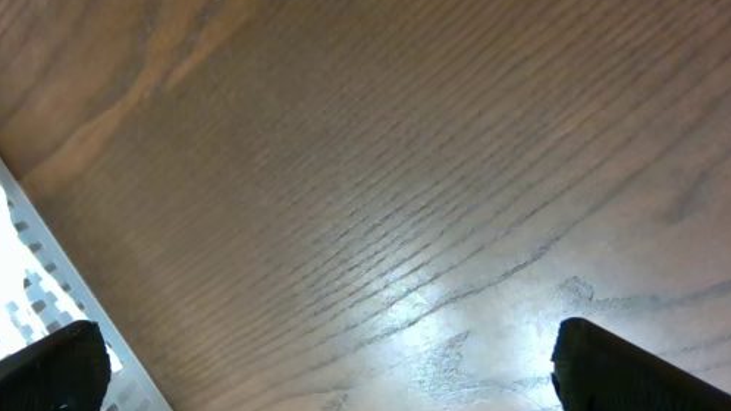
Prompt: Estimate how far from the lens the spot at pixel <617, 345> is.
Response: The camera sees the spot at pixel <617, 345> at a depth of 8.6cm.

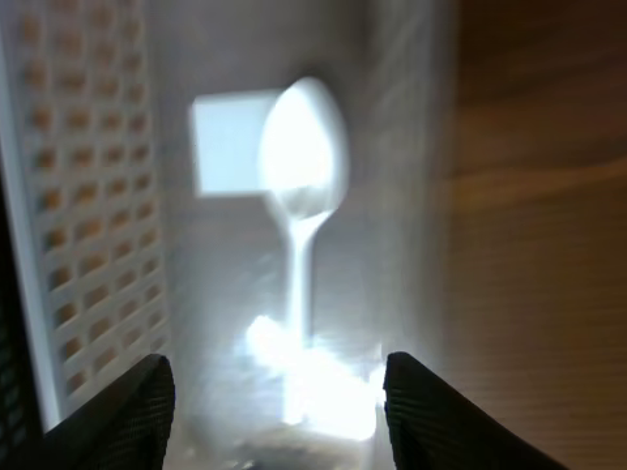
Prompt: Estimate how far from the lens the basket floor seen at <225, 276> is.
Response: The camera sees the basket floor seen at <225, 276> at a depth of 21.6cm.

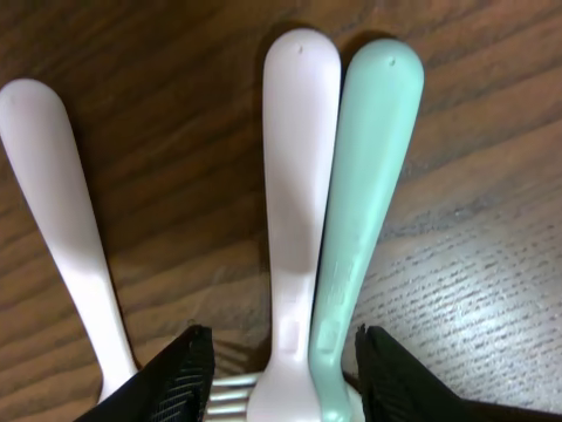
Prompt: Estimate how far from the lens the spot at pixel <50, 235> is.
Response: The camera sees the spot at pixel <50, 235> at a depth of 12.3cm.

